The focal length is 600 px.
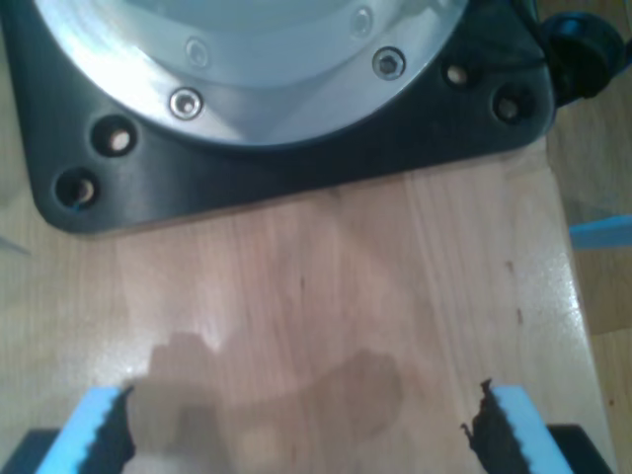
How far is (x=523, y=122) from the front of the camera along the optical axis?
16.8 cm

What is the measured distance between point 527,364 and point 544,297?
0.77 inches

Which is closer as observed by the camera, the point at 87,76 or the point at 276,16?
the point at 276,16

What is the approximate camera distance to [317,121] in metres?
0.151

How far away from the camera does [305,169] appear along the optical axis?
0.156m

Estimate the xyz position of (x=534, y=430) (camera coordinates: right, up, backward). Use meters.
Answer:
(0.039, -0.034, -0.109)

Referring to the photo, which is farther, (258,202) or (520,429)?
(258,202)

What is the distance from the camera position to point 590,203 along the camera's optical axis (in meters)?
0.964

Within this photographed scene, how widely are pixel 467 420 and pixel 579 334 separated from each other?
0.131 feet

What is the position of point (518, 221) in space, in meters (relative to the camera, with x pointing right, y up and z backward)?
(0.057, 0.006, -0.172)

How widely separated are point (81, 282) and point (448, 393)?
108 mm

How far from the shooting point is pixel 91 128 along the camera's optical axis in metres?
0.165

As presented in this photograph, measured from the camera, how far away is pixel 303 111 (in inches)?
5.82

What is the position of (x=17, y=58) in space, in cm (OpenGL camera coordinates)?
(-8.1, 5.0, -16.5)

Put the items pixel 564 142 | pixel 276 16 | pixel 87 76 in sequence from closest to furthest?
pixel 276 16, pixel 87 76, pixel 564 142

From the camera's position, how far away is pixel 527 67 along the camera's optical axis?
0.552 feet

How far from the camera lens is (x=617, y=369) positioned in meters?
0.940

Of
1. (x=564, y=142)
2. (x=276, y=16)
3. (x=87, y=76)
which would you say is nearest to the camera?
(x=276, y=16)

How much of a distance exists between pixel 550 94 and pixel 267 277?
0.309 feet

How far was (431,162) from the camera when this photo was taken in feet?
0.552

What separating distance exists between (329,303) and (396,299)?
0.063ft

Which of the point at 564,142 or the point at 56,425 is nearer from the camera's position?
the point at 56,425

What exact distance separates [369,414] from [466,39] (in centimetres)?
10.4
